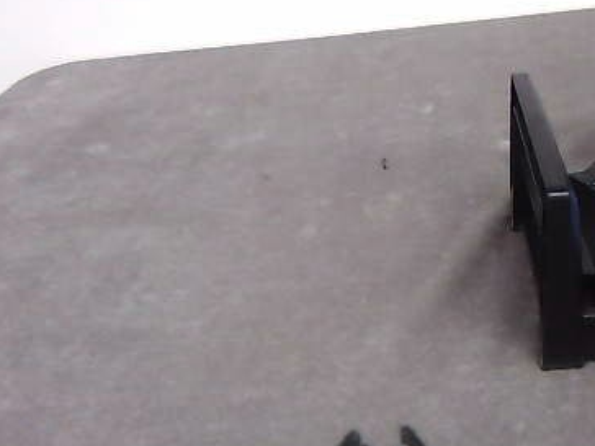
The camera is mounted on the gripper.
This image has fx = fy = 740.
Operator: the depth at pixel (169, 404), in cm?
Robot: Approximately 30.6 cm
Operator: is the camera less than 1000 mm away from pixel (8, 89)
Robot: Yep
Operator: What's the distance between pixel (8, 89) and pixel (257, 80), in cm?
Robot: Approximately 24.6 cm
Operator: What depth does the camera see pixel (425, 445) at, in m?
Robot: Approximately 0.256 m
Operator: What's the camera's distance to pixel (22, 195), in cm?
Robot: Approximately 51.0 cm
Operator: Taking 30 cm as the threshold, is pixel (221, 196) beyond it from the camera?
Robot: Yep
